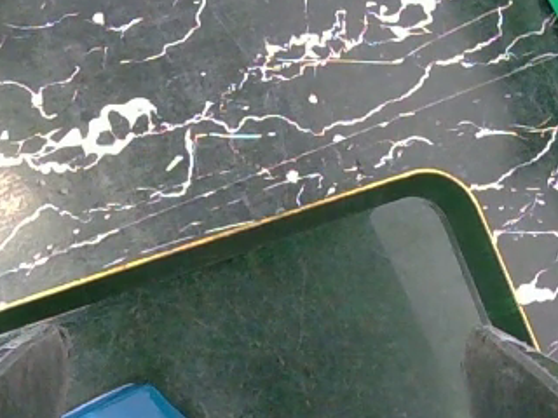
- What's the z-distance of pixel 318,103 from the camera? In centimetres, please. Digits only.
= 39.7
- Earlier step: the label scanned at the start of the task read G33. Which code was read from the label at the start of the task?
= G33
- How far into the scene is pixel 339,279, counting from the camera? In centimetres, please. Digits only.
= 36.8
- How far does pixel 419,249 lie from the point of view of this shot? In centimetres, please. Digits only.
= 38.4
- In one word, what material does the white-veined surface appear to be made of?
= Marble
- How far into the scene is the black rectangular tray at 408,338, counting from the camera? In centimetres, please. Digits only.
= 36.8
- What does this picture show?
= A dark green tray with a gold-coloured rim rests on a black surface with white marble veining, with part of a blue object visible at the bottom edge.
